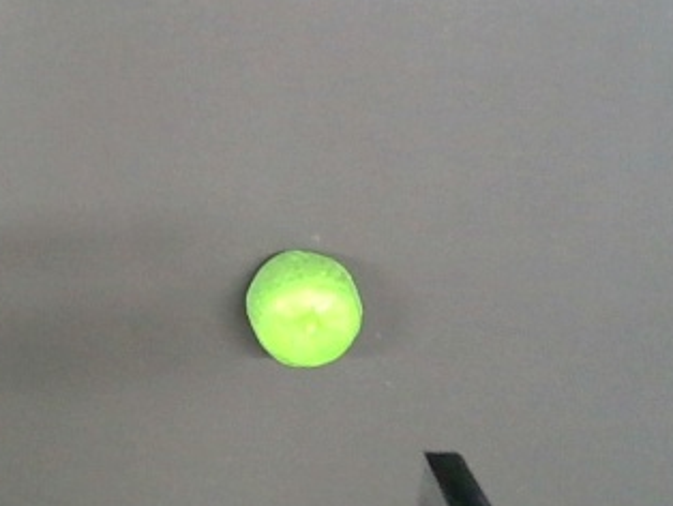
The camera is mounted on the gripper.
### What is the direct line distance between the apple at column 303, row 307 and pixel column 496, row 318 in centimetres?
16.4 cm

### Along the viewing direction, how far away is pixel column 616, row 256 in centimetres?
62.2 cm

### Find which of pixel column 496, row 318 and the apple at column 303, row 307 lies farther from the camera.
pixel column 496, row 318

